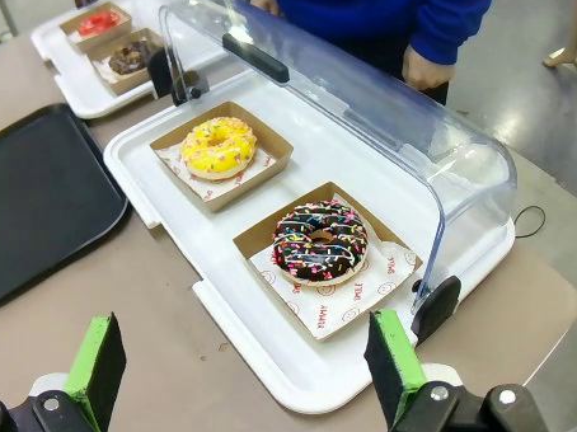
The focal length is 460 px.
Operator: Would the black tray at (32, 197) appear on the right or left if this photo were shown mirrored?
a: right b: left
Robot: a: right
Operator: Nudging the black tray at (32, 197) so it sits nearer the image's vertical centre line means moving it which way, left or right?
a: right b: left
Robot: a: right
